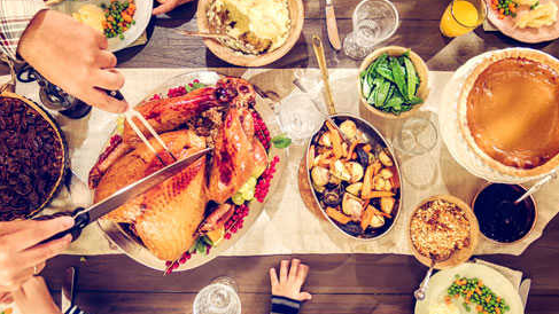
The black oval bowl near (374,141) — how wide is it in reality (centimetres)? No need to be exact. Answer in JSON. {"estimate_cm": 20}
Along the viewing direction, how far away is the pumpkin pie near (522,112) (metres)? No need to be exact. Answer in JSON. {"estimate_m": 0.90}
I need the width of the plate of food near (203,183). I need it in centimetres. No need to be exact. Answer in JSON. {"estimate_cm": 36}
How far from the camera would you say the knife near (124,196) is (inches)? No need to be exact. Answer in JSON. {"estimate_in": 36}
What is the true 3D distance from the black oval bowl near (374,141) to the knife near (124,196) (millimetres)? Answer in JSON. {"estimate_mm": 552}
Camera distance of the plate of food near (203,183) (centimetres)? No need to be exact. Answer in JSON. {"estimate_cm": 105}
